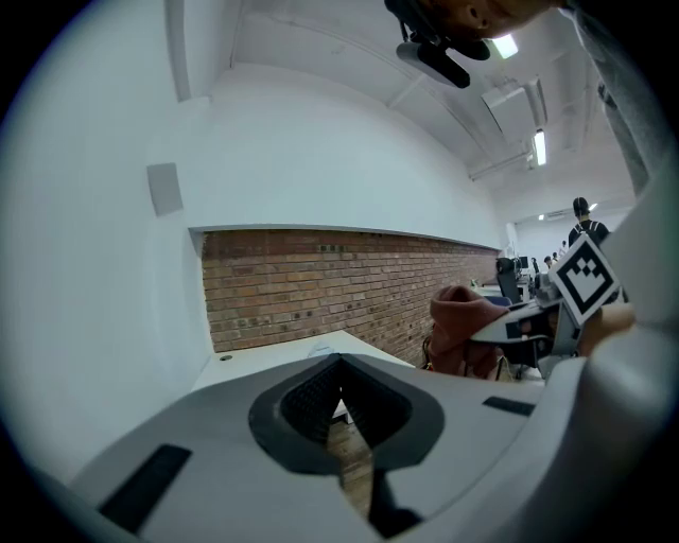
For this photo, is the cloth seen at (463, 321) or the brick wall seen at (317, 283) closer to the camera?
The cloth.
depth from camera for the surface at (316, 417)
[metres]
0.077 metres.
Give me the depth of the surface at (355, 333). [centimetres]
114.3 centimetres.
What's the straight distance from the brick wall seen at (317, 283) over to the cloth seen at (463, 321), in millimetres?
934 millimetres.
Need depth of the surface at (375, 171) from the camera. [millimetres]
1194 millimetres.
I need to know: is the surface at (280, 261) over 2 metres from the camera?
No.
